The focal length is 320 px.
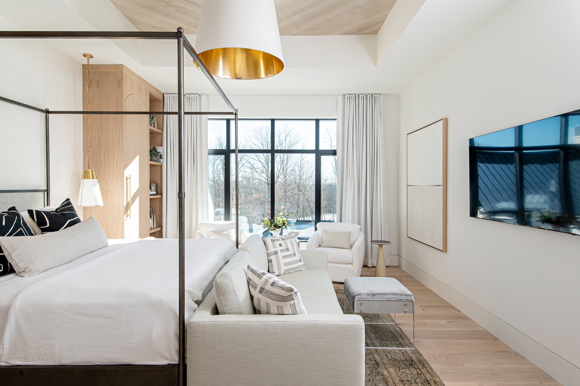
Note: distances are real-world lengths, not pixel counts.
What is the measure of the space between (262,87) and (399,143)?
2.25 m

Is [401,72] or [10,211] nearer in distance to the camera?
[10,211]

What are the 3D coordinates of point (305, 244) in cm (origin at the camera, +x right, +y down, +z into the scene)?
(26, 83, 513)

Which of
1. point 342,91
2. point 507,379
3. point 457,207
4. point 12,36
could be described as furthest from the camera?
point 342,91

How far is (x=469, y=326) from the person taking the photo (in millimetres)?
2779

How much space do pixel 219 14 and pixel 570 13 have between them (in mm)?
2088

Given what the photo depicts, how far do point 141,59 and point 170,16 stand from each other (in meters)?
0.73

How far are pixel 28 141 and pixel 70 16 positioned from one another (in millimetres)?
1153

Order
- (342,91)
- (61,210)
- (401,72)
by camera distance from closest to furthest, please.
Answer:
(61,210) → (401,72) → (342,91)

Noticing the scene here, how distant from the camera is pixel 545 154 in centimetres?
203

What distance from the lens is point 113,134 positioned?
3691 mm

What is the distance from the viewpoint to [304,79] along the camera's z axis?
4.23m

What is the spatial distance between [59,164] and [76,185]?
329 mm

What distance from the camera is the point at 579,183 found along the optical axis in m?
1.79

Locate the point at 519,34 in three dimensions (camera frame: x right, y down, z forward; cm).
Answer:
(168, -116, 232)

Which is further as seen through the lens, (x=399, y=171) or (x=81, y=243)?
(x=399, y=171)

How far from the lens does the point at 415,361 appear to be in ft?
7.23

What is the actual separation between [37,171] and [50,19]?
1.35 meters

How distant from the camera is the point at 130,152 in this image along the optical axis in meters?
3.85

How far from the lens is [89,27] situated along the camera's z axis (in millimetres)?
2861

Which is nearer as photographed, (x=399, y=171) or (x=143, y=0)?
(x=143, y=0)

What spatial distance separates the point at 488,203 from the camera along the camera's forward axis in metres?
2.65

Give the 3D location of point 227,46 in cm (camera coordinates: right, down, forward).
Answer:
(-35, -81, 175)
